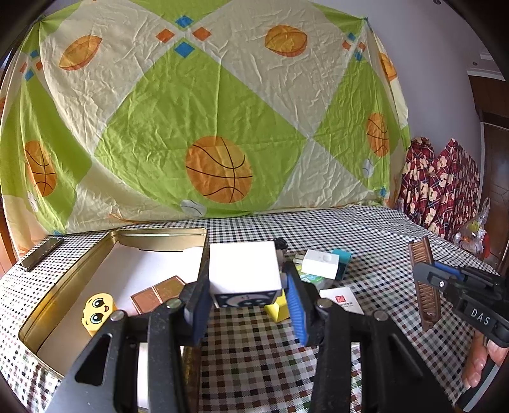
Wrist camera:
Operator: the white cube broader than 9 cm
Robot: no
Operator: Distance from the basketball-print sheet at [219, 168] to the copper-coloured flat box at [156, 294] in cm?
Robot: 30.8
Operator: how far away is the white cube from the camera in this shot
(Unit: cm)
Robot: 10.1
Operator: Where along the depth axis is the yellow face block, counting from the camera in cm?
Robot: 13.7
